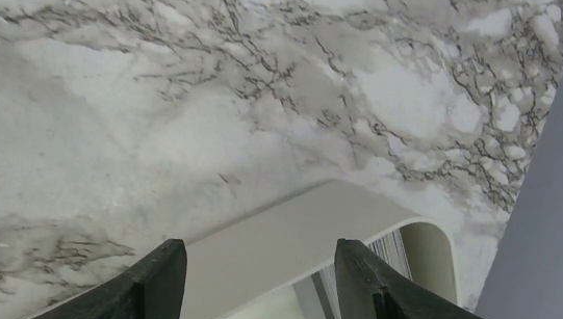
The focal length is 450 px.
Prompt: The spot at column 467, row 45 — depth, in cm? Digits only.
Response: 30.8

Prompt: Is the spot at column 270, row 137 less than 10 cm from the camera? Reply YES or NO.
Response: NO.

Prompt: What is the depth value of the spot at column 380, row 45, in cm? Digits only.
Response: 28.0

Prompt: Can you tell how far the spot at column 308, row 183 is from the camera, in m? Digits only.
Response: 0.281

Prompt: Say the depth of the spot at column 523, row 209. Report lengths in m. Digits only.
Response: 0.402

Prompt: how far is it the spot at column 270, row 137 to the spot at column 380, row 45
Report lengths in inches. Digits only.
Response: 3.5

